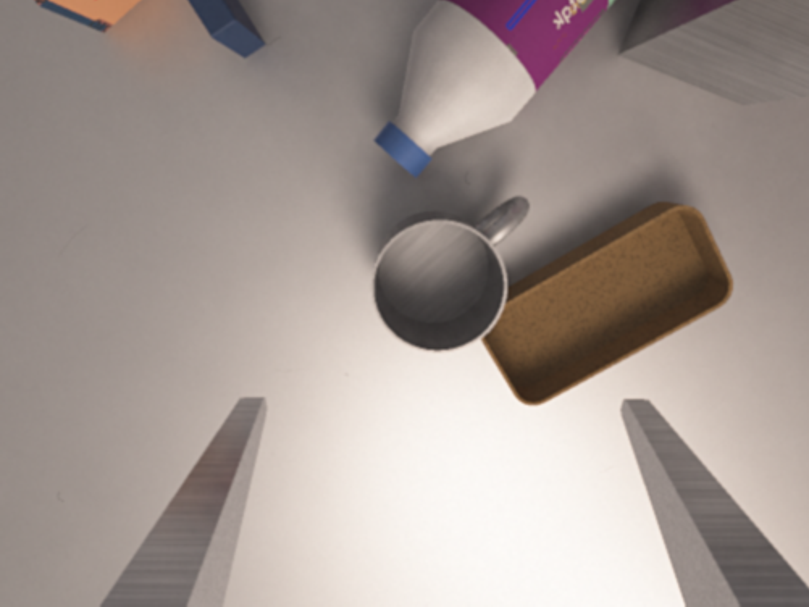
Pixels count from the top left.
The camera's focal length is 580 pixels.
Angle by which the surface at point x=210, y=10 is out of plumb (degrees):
90 degrees
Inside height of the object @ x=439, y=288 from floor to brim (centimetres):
5.1 cm
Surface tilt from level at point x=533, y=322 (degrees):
0 degrees
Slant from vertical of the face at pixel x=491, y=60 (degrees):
80 degrees
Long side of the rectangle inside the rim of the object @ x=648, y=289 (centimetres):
13.8 cm
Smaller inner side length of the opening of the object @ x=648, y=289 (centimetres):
6.2 cm
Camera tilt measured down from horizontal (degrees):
76 degrees
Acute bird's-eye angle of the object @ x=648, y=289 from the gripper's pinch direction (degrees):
31 degrees
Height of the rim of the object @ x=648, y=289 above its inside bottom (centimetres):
2.5 cm
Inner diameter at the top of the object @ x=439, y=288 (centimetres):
6.8 cm
